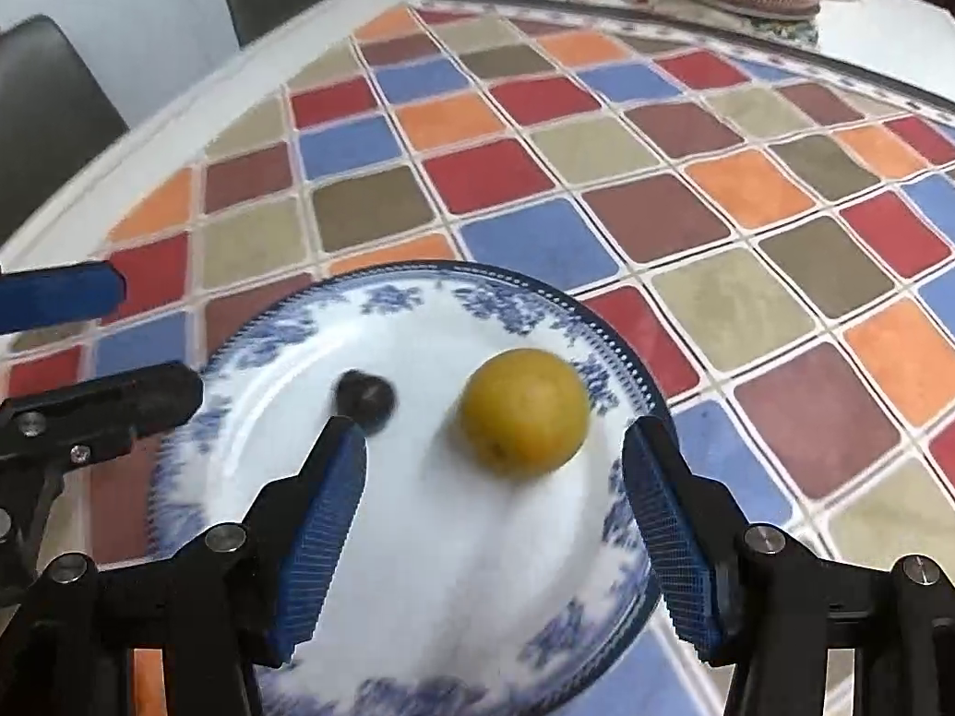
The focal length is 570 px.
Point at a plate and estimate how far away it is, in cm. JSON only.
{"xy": [483, 595], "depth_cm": 18.2}
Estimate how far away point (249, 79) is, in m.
0.48
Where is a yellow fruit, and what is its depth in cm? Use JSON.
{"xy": [523, 408], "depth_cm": 19.2}
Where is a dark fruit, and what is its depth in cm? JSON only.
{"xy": [359, 396], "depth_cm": 22.1}
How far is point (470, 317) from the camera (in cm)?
26.5
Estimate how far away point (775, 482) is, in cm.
20.6
